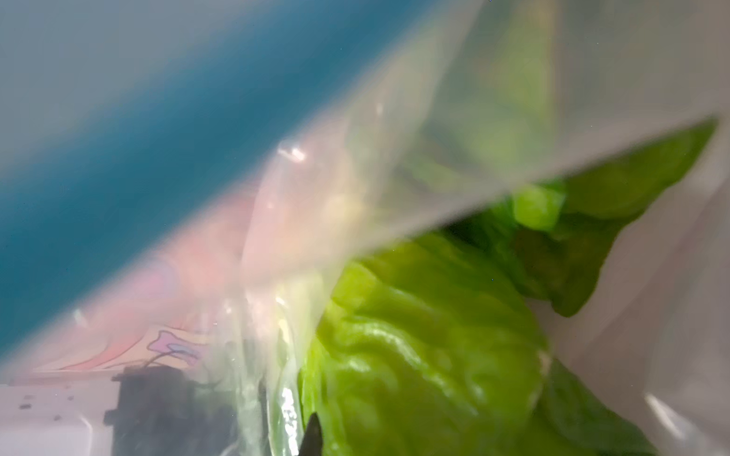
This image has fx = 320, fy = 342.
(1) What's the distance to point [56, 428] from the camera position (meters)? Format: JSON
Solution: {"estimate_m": 0.223}
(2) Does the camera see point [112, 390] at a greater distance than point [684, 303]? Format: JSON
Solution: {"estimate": true}
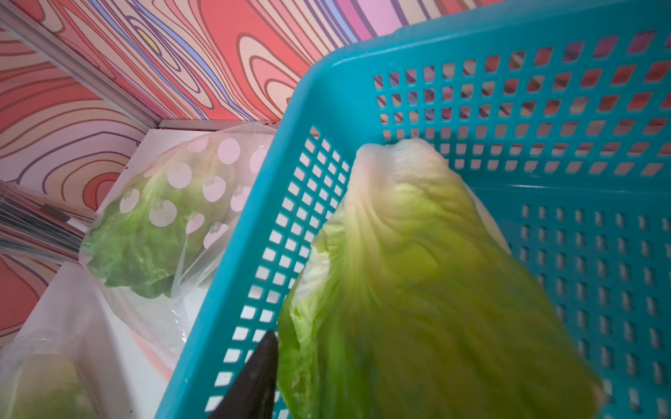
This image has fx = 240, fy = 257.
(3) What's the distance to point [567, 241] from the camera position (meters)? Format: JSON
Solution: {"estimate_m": 0.152}
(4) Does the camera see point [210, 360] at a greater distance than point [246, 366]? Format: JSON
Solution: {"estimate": true}
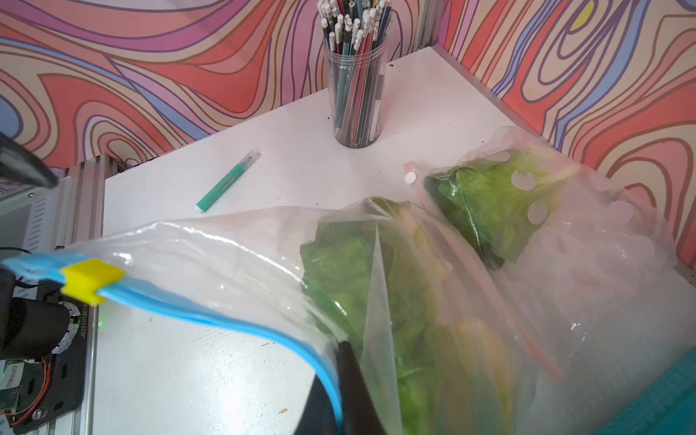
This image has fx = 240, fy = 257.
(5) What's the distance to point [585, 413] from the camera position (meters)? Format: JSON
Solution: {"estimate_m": 0.246}
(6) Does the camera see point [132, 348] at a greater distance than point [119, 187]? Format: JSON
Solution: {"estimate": false}
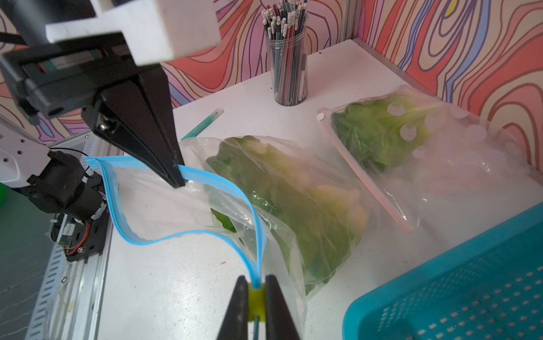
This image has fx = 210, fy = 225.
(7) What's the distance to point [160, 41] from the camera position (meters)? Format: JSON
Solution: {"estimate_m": 0.085}
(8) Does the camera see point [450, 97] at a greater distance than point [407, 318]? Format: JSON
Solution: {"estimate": true}
